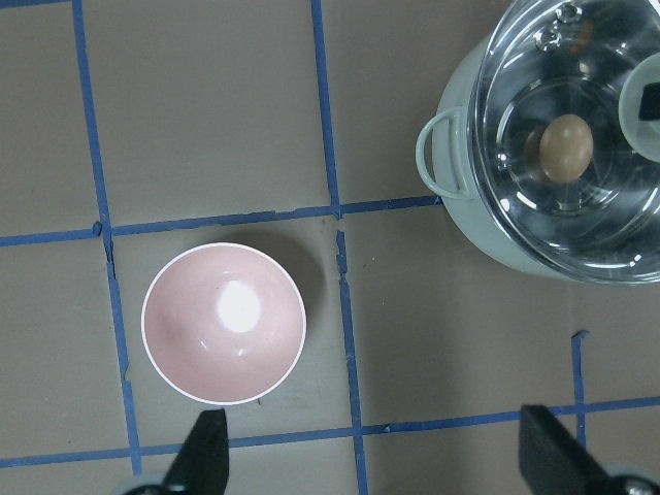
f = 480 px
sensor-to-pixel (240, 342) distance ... 491 millimetres
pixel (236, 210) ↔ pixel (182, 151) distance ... 82 millimetres
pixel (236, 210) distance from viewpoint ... 492 millimetres
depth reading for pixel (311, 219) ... 493 millimetres
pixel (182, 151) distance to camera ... 487 millimetres
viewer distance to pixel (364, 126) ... 486 millimetres
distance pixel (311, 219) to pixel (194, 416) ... 244 millimetres
